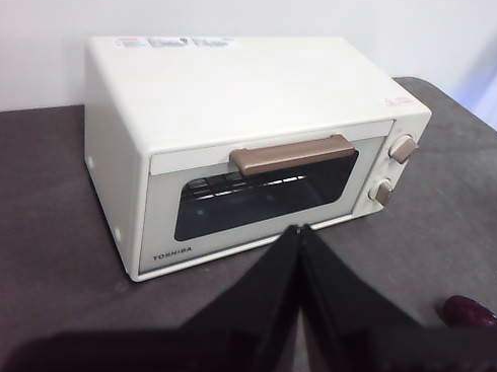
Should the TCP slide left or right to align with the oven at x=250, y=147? left
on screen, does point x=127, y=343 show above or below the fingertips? Below
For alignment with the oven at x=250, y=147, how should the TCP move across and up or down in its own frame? 4.8 cm left and 8.2 cm down
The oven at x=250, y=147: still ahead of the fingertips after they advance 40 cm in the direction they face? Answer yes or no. No
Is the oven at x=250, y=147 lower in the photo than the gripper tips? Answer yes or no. No
